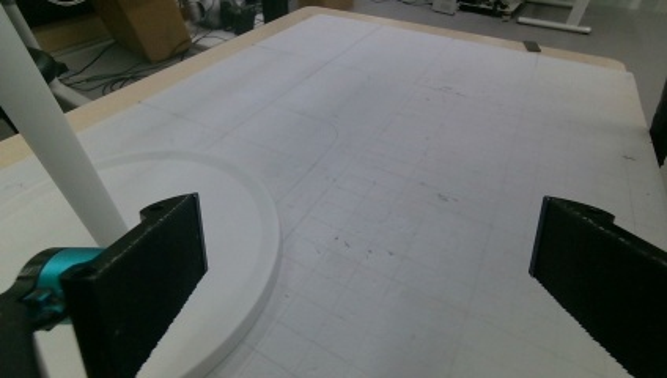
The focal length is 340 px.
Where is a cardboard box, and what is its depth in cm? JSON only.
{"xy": [145, 22], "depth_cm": 168.4}
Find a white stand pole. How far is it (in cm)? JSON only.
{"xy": [29, 103], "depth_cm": 14.7}
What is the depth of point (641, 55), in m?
2.166
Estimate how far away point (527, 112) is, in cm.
38.6
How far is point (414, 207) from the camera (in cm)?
26.9
